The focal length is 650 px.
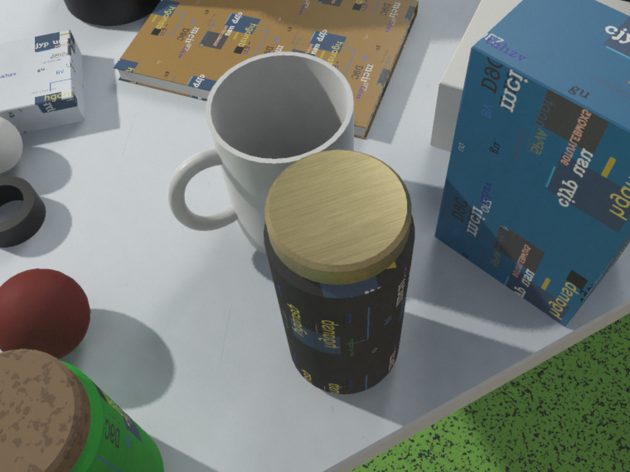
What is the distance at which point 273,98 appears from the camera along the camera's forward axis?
1.364 feet

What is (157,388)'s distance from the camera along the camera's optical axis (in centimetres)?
39.2

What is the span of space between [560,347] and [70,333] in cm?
29.6

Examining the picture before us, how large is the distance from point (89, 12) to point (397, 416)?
41.4cm

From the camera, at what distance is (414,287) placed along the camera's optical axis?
417 millimetres

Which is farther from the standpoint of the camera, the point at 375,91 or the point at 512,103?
the point at 375,91

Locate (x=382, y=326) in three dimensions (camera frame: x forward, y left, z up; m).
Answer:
(0.310, -0.032, -0.043)

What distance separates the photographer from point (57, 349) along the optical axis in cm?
37.4

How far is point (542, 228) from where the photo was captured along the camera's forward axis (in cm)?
34.7

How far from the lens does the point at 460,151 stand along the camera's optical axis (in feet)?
1.157

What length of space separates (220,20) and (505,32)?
0.305 m

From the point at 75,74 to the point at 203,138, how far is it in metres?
0.118

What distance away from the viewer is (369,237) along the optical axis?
26.1cm

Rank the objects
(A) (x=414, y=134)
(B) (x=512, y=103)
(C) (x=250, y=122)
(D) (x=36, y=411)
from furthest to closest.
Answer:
(A) (x=414, y=134), (C) (x=250, y=122), (B) (x=512, y=103), (D) (x=36, y=411)

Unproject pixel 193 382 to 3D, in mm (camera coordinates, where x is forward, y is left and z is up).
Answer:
(393, 73, -88)

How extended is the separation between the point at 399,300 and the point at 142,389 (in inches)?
7.05

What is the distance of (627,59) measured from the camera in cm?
28.5

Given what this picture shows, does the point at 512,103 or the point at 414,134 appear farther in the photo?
the point at 414,134

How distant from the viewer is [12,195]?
0.466 meters

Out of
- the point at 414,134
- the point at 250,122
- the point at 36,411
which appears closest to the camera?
the point at 36,411

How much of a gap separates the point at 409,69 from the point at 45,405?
37.4 cm

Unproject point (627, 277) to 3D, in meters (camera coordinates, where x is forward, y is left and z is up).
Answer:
(0.413, -0.198, -0.026)
